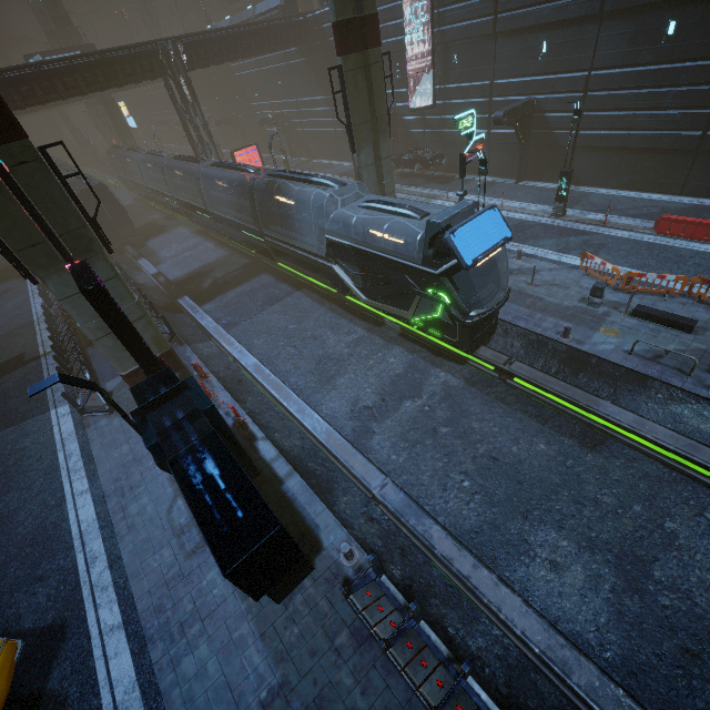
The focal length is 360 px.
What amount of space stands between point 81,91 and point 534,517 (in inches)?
1452

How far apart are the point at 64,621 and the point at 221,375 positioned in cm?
923

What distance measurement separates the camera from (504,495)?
34.1 feet

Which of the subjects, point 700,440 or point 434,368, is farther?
point 434,368

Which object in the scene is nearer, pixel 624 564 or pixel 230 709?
pixel 230 709

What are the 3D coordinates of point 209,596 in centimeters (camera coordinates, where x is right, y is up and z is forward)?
(-362, -598, 880)

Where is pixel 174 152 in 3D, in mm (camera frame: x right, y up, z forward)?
(-34087, 38282, 67125)

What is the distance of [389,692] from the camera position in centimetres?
693

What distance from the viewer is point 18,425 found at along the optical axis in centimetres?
1510

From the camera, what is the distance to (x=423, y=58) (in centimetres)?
2617

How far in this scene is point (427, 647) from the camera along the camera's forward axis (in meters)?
7.10

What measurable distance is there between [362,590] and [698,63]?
25994 mm

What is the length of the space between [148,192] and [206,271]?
20.7 metres

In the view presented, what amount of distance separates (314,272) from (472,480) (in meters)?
12.8

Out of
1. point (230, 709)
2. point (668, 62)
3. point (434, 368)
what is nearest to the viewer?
point (230, 709)

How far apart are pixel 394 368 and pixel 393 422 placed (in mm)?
2793

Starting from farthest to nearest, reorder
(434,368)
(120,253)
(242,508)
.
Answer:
(120,253)
(434,368)
(242,508)

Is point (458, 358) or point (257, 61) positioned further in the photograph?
point (257, 61)

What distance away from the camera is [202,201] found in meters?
28.2

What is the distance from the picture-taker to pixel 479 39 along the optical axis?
74.7 ft

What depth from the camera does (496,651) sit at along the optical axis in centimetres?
776

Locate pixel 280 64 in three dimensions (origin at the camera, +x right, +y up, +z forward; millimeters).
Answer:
(-7963, 30849, 37750)

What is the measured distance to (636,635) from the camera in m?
7.71
